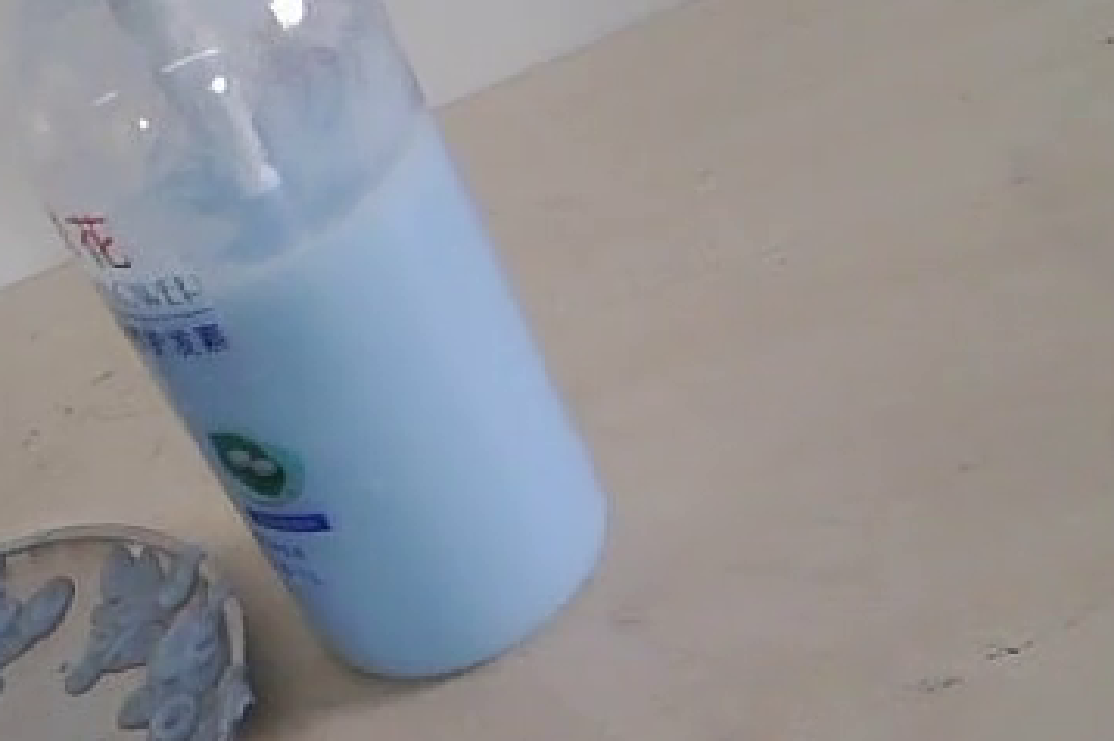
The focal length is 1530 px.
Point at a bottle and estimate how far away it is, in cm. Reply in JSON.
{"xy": [247, 175], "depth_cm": 26.8}
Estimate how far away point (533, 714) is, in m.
0.361
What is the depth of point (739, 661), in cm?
34.6
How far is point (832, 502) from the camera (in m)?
0.372
